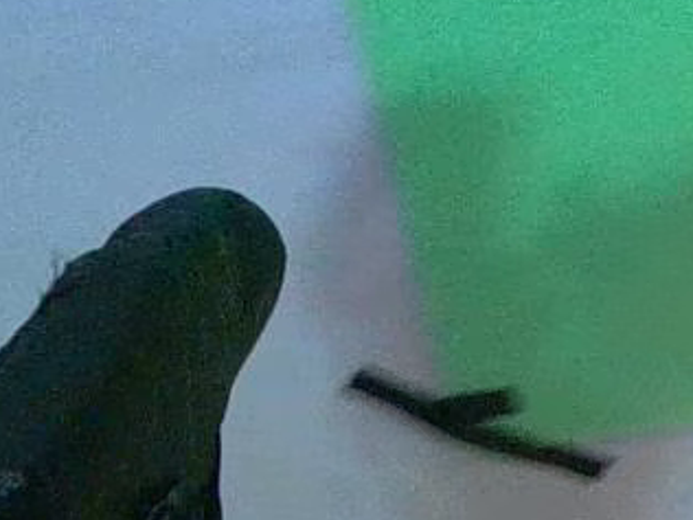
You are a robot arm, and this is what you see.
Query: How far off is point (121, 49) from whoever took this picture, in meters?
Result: 0.308 meters from the camera.
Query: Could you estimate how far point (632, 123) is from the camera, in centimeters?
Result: Approximately 30.1 centimeters.
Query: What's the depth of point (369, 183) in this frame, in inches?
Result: 12.9 inches.
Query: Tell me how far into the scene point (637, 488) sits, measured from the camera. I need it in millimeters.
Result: 405 millimeters or so.
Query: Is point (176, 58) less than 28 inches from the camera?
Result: Yes.
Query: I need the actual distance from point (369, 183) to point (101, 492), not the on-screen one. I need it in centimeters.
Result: Best guess: 26.2 centimeters.
